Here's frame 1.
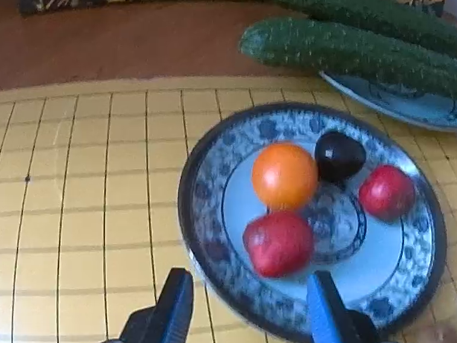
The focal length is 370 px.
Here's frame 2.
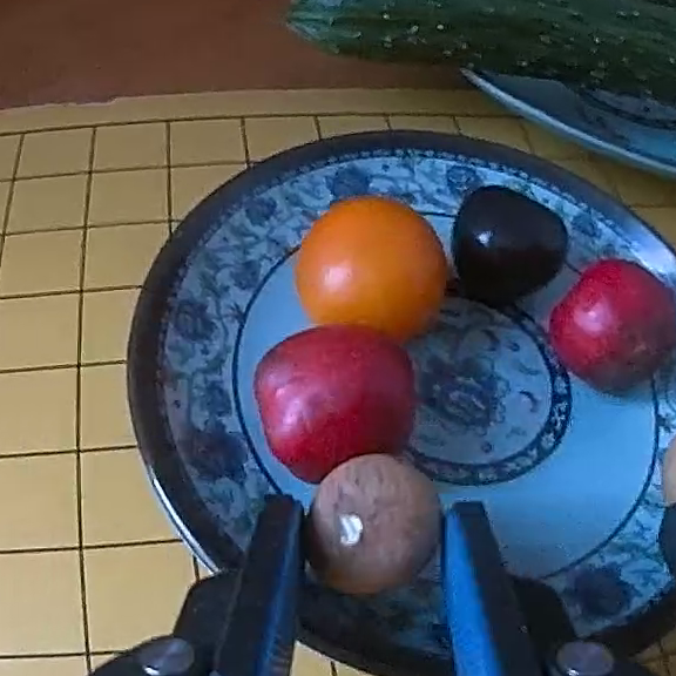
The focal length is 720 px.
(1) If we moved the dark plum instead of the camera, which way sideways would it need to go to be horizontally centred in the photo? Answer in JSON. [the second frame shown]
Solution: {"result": "left"}
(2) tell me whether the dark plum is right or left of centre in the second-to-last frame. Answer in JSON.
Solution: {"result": "right"}
